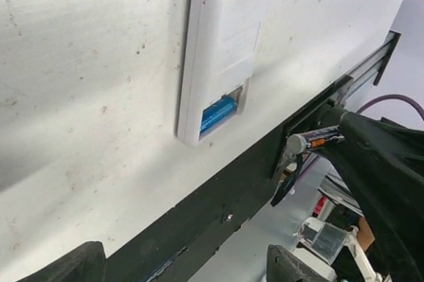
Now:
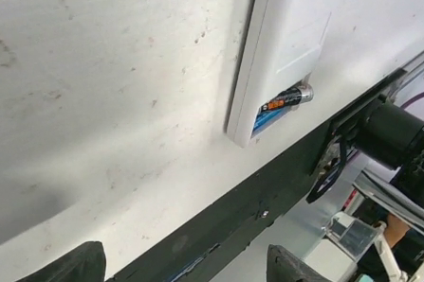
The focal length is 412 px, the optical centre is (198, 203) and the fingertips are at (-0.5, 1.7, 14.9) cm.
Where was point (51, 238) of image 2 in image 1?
[19, 238]
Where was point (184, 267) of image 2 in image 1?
[154, 270]
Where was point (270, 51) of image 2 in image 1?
[207, 57]
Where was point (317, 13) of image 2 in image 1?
[246, 22]
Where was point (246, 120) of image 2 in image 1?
[192, 122]
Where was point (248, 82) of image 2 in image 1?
[191, 87]
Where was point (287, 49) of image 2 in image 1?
[223, 55]
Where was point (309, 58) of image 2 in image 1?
[246, 63]
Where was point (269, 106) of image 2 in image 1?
[214, 109]
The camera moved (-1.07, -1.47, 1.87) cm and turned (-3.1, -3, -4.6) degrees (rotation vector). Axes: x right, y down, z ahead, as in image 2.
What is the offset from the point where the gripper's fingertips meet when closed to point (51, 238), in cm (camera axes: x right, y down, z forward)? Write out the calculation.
Match in image 1: (19, 238)
Lens distortion: small
Without the rotation = (19, 238) rotated by (3.1, 3, 4.6) degrees = (43, 202)
Shift in y = 202 - 238 = -36 px
Pixels from centre = 202 - 203 = -1 px
Depth = (focal length · move down - pixels from centre · move ahead) / shift = (412 · (-1.47) - (-1) · 1.87) / (-36) = (-605.64 - (-1.87)) / (-36) = -603.77 / (-36) = 16.8 cm
Right of the camera = (x - centre x) · depth / focal length = (51 - 198) · 16.8 / 412 = -6.0 cm
Down from the camera = (y - centre y) · depth / focal length = (238 - 203) · 16.8 / 412 = 1.4 cm
From the fingertips = (right, down, depth) - fingertips = (-6.0, 1.4, 16.8) - (-0.5, 1.7, 14.9) = (-5.5, -0.3, 1.9) cm
If I closed now, would that point be between the fingertips? no
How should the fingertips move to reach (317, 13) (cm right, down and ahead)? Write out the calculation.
Match in image 1: (246, 22)
Lens distortion: small
Without the rotation = (246, 22) rotated by (3.1, 3, 4.6) degrees = (285, -1)
Shift in x = 285 - 317 = -32 px
Pixels from centre = 285 - 198 = 87 px
Depth = (focal length · move right - pixels from centre · move ahead) / shift = (412 · (-1.07) - 87 · 1.87) / (-32) = (-440.84 - 162.69) / (-32) = -603.53 / (-32) = 18.9 cm
Right of the camera = (x - centre x) · depth / focal length = (317 - 198) · 18.9 / 412 = 5.5 cm
Down from the camera = (y - centre y) · depth / focal length = (13 - 203) · 18.9 / 412 = -8.7 cm
From the fingertips = (right, down, depth) - fingertips = (5.5, -8.7, 18.9) - (-0.5, 1.7, 14.9) = (6.0, -10.4, 4.0) cm
If I closed now, would that point be between the fingertips? no
